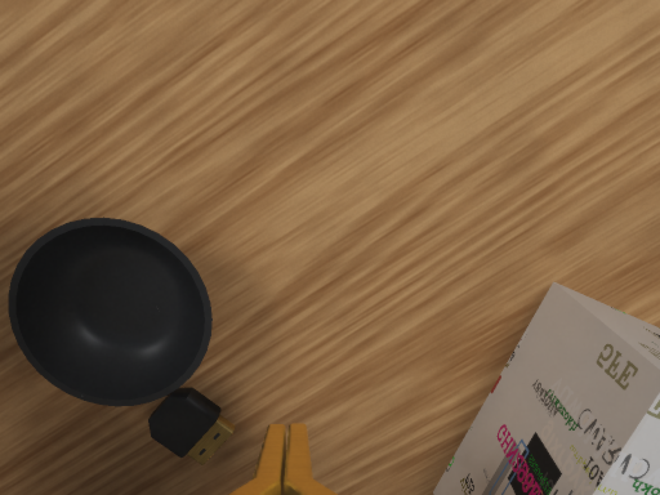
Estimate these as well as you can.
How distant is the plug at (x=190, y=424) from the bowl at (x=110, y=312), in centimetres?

6.1

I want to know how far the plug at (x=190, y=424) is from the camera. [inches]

10.0

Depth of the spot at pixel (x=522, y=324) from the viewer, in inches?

10.0

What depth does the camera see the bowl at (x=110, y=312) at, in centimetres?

24.7

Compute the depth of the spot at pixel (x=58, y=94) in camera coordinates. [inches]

8.9

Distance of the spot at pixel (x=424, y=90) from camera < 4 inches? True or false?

false

